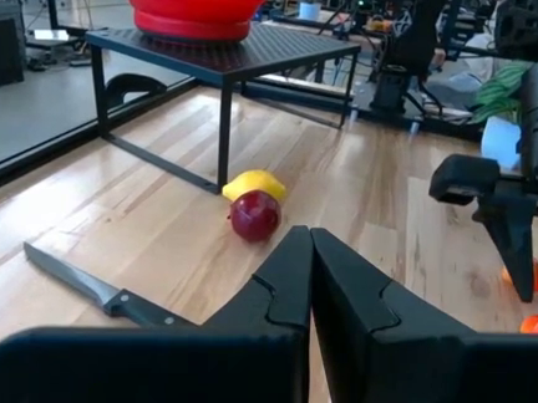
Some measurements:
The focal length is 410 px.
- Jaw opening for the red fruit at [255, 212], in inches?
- ~2 inches.
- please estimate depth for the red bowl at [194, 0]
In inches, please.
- ~17 inches.
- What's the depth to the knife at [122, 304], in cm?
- ~29 centimetres.
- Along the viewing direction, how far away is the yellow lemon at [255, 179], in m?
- ~0.42 metres.
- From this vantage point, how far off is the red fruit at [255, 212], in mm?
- ~367 millimetres.
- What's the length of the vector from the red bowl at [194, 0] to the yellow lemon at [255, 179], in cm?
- ~20 centimetres.
